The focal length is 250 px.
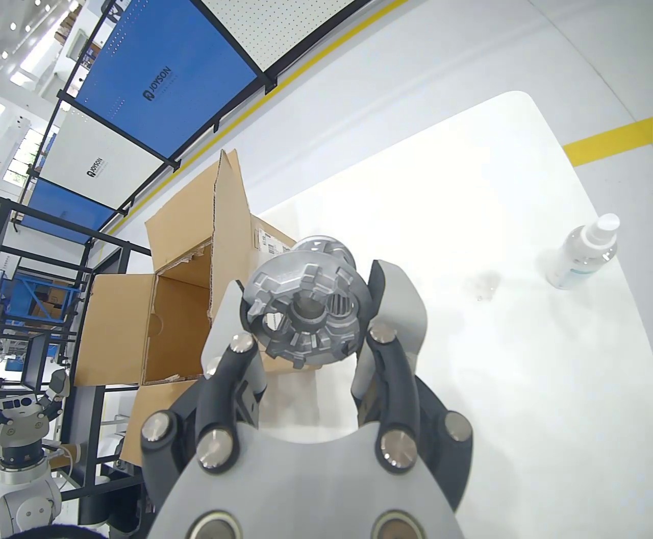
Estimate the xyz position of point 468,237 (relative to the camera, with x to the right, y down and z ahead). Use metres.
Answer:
(0.213, -0.051, 0.347)

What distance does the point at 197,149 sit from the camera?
2566 millimetres

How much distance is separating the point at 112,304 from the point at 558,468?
2.403 ft

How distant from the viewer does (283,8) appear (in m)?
1.593

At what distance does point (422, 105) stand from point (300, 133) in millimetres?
845

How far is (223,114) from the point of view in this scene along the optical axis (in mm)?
2322

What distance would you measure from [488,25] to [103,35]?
2547 mm

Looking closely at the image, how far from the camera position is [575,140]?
803 millimetres

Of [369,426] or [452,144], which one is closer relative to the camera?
[369,426]

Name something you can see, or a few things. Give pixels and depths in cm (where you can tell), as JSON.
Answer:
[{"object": "clear spray bottle", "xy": [581, 251]}, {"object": "grey metal hub", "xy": [306, 312], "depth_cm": 11.1}]

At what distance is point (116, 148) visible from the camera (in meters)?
2.402

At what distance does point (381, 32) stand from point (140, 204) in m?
3.245

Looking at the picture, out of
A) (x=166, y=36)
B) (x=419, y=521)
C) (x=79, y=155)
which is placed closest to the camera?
(x=419, y=521)

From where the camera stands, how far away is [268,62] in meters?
1.944

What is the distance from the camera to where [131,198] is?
3125 millimetres

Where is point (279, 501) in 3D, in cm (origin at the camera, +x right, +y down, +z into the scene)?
(-0.8, 4.6, 4.9)

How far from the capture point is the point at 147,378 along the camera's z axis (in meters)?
0.454
